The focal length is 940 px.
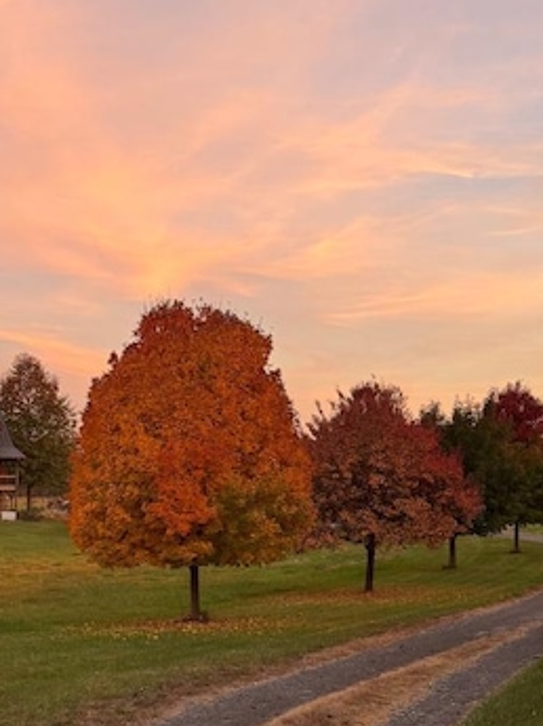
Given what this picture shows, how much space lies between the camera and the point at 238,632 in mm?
24064

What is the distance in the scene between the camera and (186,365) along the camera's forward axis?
2682 cm

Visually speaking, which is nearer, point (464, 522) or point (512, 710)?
point (512, 710)

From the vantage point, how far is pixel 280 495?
2687 centimetres

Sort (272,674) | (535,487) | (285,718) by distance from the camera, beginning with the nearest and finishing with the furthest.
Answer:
(285,718) → (272,674) → (535,487)

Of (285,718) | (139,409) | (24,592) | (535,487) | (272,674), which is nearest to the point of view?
(285,718)

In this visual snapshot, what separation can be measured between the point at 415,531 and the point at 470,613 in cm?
732

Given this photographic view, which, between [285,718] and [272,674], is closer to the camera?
[285,718]

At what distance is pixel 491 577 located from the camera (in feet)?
130

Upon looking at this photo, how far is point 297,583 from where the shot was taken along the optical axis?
39331 millimetres

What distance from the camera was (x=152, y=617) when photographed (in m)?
28.3

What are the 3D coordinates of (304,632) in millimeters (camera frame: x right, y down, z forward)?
(853, 7092, 23660)

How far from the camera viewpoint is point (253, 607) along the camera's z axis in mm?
31253

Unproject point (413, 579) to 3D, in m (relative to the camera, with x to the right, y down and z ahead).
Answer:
(6.20, 9.58, 39.89)

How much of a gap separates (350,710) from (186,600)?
19.4m

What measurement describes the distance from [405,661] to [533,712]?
5.07 m

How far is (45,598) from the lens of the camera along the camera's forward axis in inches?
1334

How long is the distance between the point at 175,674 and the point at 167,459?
29.2 ft

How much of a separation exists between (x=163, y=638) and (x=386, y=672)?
23.6 feet

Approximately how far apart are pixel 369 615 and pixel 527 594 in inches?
379

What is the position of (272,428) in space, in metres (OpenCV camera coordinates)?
(0.03, 2.04, 27.47)

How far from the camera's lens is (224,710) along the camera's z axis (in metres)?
14.3
